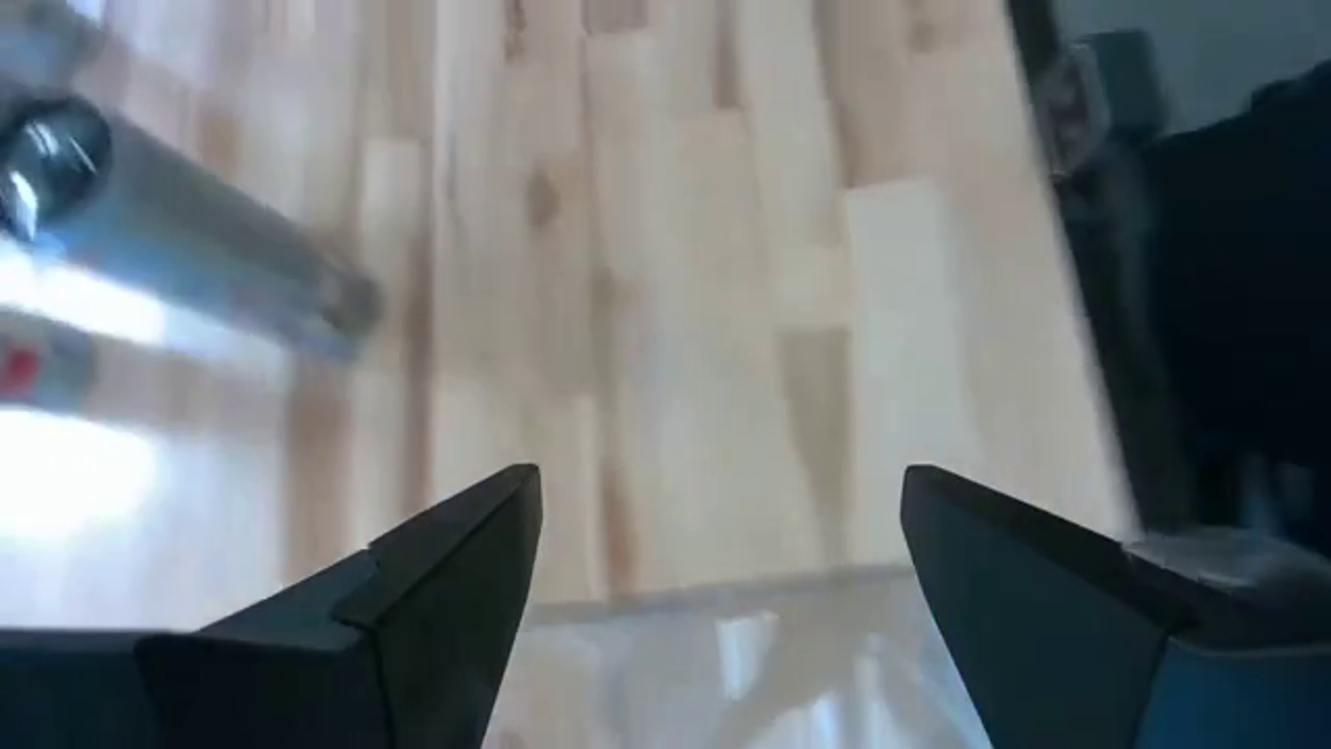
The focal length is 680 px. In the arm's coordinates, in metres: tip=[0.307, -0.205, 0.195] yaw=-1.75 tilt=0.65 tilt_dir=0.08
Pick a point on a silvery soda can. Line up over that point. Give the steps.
Silvery soda can: at (113, 207)
Going straight down, the gripper lands at: (783, 542)
Error right in the image ~ -0.215 m
Error up in the image ~ 0.107 m
Image right, in the arm's axes = (cos(yaw), sin(yaw)) = (cos(-1.75), sin(-1.75)) = (-0.178, -0.984)
Image up, in the arm's axes = (-sin(yaw), cos(yaw)) = (0.984, -0.178)
Move = error right * image right + error up * image up = -0.215 * (-0.178, -0.984) + 0.107 * (0.984, -0.178) = (0.144, 0.193) m
Goal = tip + move = (0.307, -0.205) + (0.144, 0.193) = (0.451, -0.012) m
Distance to move = sqrt(0.144**2 + 0.193**2) = 0.241 m
Lined up before the move (within 0.02 m)? 0.241 >= 0.02, so no
